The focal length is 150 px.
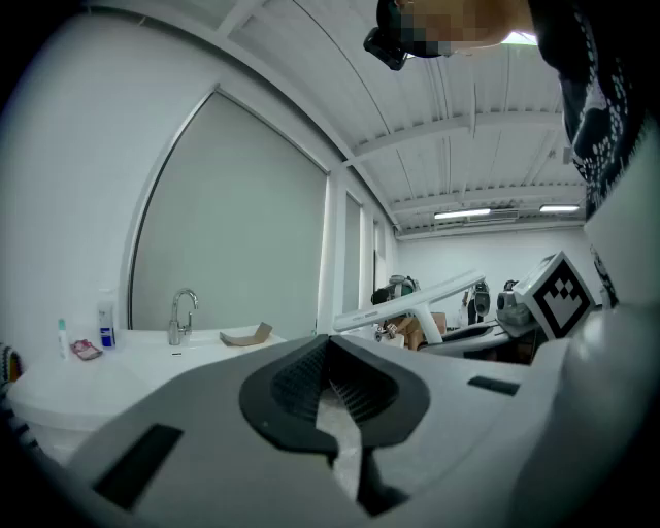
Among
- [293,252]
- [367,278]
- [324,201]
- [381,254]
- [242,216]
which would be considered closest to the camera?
[242,216]

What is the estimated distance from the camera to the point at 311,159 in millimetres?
1681

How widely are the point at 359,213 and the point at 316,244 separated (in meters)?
1.239

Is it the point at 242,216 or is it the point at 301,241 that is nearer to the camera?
the point at 242,216

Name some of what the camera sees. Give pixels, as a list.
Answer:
- squeegee [411,302]

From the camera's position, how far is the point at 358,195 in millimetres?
2289

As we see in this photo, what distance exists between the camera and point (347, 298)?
6.683ft

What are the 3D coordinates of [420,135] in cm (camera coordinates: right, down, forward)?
(102.5, -144.6, 133.3)

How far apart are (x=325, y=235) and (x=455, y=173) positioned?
7.761ft

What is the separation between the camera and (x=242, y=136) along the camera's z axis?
3.233 feet

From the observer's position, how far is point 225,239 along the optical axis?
36.18 inches

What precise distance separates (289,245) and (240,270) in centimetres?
49.8

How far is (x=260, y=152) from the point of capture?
1.134 meters

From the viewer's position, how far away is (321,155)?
5.463 ft

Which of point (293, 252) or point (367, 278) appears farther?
point (367, 278)

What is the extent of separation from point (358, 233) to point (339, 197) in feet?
2.528

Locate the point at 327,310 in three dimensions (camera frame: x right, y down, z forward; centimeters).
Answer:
(-2.9, 50.8, 157.9)

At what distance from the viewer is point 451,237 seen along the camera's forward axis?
2.884 m
